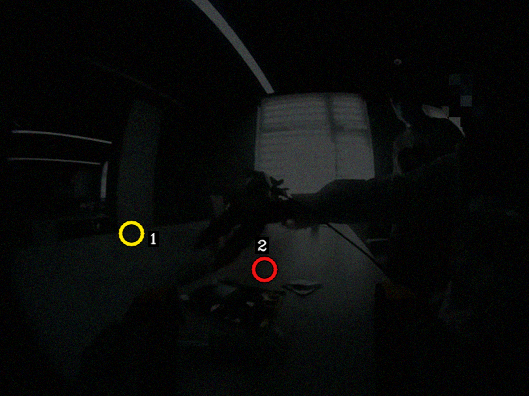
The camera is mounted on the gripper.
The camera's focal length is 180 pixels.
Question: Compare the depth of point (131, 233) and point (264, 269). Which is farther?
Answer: Point (131, 233).

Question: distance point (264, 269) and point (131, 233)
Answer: ~30.3 inches.

